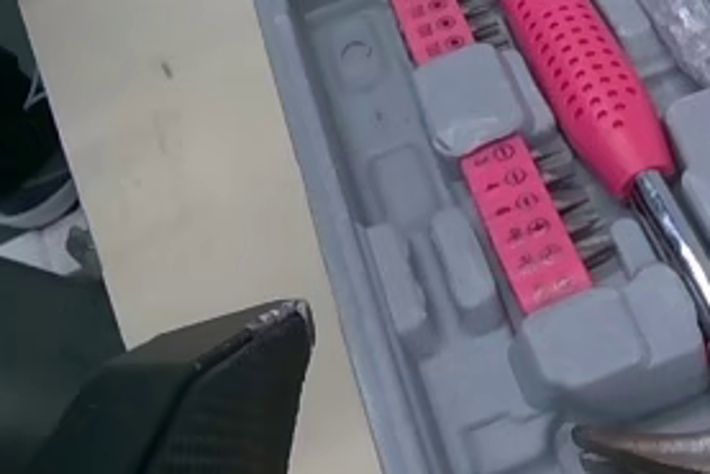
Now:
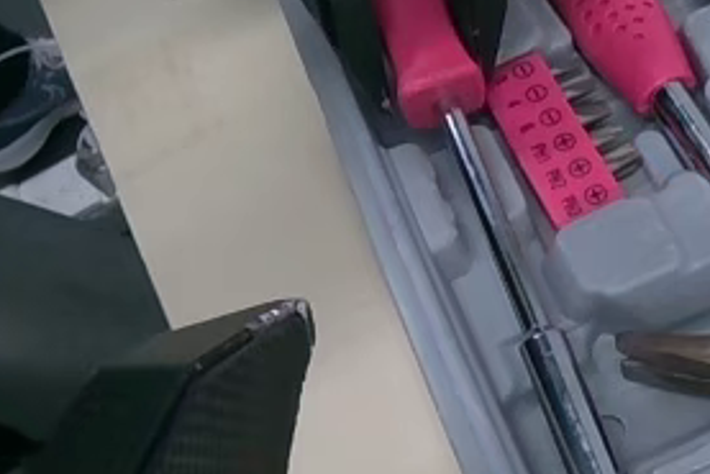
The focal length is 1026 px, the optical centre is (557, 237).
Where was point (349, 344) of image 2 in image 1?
[315, 421]
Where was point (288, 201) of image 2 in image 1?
[268, 272]
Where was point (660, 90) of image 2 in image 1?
[637, 178]
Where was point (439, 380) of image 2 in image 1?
[395, 466]
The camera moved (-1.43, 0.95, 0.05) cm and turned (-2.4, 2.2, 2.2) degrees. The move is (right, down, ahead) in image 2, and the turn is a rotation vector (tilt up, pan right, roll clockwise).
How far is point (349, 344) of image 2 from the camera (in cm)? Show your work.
Match in image 1: (315, 421)
Lens distortion: small
Without the rotation = (315, 421) rotated by (2.4, -2.2, -2.2) degrees = (281, 388)
Shift in x = 281 - 349 = -68 px
Pixels from centre = 281 - 557 = -276 px
Depth = (focal length × move right - pixels from centre × move ahead) / shift = (1026 × (-1.43) - (-276) × 0.05) / (-68) = (-1467.18 - (-13.8)) / (-68) = -1453.38 / (-68) = 21.4 cm
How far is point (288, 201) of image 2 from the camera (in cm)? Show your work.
Match in image 1: (268, 272)
Lens distortion: small
Without the rotation = (268, 272) rotated by (2.4, -2.2, -2.2) degrees = (226, 241)
Shift in x = 226 - 288 = -62 px
Pixels from centre = 226 - 557 = -331 px
Depth = (focal length × move right - pixels from centre × move ahead) / shift = (1026 × (-1.43) - (-331) × 0.05) / (-62) = (-1467.18 - (-16.55)) / (-62) = -1450.63 / (-62) = 23.4 cm
